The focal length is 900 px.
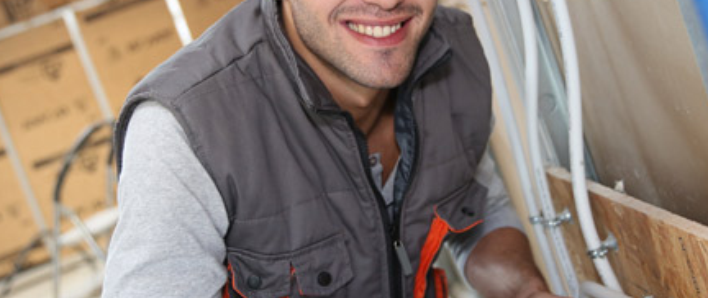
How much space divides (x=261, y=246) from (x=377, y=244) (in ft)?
0.60

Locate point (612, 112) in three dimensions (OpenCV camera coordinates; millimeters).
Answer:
(380, -54, 1309)

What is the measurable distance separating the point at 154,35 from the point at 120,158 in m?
4.26

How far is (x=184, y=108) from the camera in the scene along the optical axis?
1.15 meters

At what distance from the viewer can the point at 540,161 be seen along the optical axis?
130cm

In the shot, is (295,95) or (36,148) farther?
(36,148)

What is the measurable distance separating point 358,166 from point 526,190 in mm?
282

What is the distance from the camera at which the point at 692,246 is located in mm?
974

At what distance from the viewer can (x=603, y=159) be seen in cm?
140

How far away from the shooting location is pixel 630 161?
1.31 meters

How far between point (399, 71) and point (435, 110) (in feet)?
0.58

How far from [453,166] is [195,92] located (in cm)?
45

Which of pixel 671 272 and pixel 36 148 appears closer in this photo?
pixel 671 272

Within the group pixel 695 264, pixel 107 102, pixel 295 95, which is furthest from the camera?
pixel 107 102

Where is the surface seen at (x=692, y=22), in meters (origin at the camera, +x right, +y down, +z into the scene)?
(0.32, -0.12, 0.83)

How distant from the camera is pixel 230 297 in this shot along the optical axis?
1269mm

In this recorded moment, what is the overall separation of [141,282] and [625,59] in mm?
680

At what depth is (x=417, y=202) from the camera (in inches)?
54.1

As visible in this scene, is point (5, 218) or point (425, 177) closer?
point (425, 177)

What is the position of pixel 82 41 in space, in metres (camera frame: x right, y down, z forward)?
(-1.60, -0.64, 5.38)

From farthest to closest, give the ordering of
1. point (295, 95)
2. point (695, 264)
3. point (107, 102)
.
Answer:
point (107, 102)
point (295, 95)
point (695, 264)

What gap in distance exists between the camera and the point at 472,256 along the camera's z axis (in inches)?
62.2

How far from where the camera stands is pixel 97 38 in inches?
212
